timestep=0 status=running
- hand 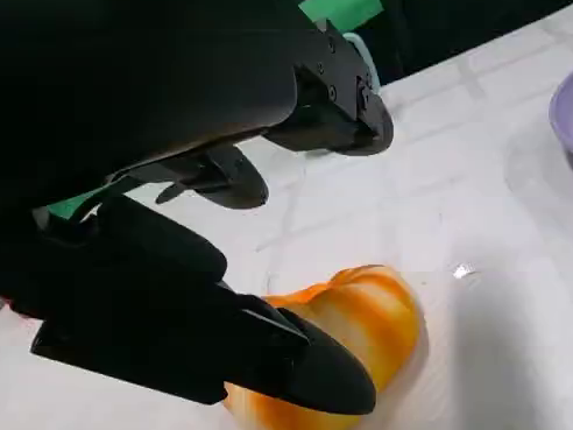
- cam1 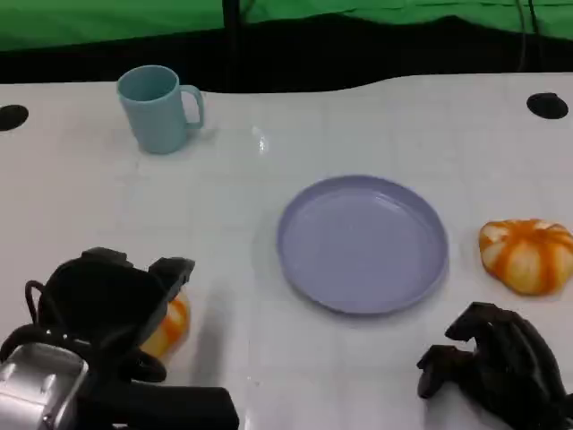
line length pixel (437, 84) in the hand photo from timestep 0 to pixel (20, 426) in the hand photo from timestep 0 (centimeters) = 47.9
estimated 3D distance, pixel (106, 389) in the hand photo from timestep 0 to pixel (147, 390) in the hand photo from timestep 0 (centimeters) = 4.4
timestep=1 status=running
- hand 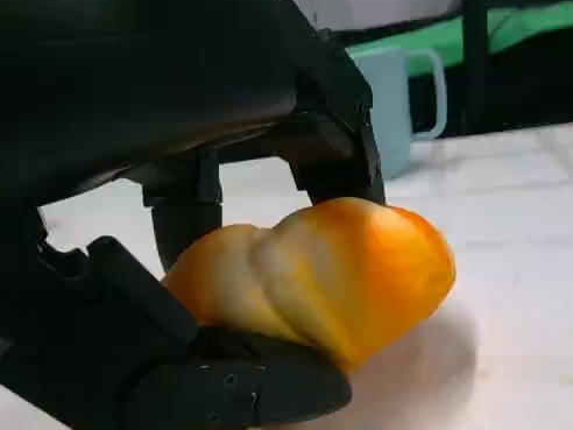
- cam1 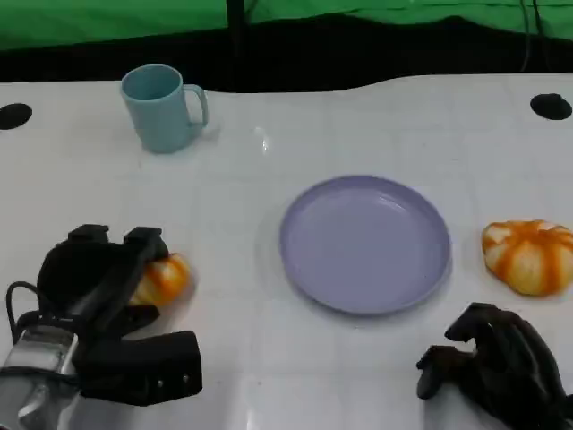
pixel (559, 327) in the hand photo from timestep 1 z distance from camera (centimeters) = 14.9
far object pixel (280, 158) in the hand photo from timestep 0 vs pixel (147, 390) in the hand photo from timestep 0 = pixel (280, 158) in the hand photo from timestep 0
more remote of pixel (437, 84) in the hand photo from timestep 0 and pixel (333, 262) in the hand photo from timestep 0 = pixel (437, 84) in the hand photo from timestep 0
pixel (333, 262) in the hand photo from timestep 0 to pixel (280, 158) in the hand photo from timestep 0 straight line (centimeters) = 24.9
